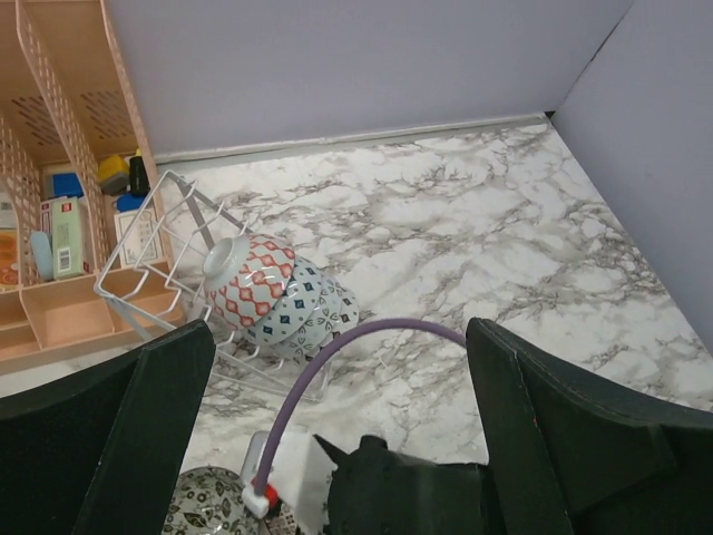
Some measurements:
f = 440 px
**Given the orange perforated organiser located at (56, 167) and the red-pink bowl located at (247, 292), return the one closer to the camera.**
red-pink bowl

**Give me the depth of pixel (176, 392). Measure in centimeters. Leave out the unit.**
12.2

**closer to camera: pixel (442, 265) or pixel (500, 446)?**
pixel (500, 446)

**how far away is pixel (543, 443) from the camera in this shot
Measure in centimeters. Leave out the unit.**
8.5

